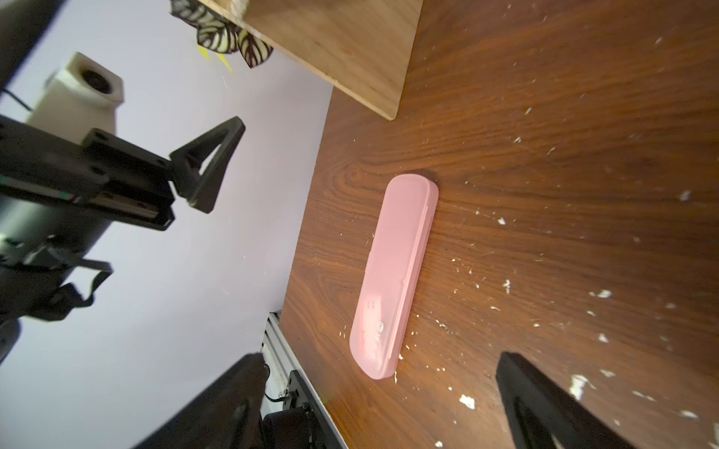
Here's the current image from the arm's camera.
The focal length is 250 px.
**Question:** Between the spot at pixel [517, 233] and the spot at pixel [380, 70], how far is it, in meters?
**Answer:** ~0.274m.

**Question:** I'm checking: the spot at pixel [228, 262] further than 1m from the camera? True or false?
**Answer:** False.

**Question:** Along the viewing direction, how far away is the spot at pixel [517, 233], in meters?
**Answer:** ~0.204m.

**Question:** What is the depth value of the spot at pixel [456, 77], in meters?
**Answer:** ~0.291m.

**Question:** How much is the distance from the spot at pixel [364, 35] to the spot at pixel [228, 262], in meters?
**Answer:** ~0.499m.

